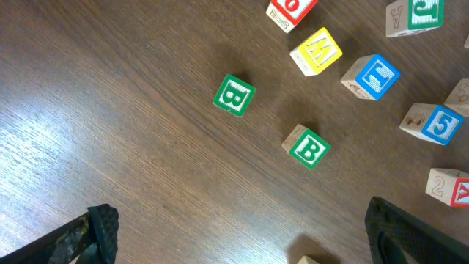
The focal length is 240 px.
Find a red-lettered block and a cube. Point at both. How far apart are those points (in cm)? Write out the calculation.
Red-lettered block: at (283, 12), depth ~ 20.3 cm
Cube: at (318, 51), depth ~ 20.8 cm
Offset across the image ~ 4.5 cm
Depth offset = 20.8 - 20.3 = 0.5 cm
Straight-line distance = sqrt(offset across the image**2 + depth offset**2) = sqrt(4.5**2 + 0.5**2) = 4.5 cm
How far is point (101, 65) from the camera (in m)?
0.238
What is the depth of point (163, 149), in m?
0.255
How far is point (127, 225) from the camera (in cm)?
27.1
